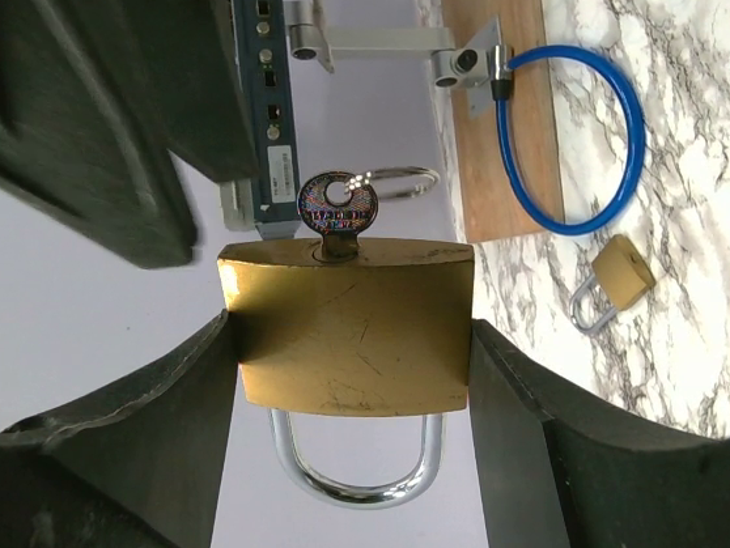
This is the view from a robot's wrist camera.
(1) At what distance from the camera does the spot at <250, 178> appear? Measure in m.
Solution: 0.151 m.
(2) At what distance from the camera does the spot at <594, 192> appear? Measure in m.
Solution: 0.500 m.
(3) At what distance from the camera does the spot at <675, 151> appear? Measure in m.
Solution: 0.404 m.
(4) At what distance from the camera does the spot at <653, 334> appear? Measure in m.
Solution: 0.446 m.
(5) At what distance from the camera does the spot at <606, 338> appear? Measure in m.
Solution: 0.507 m.
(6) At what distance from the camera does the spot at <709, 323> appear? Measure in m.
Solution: 0.390 m.
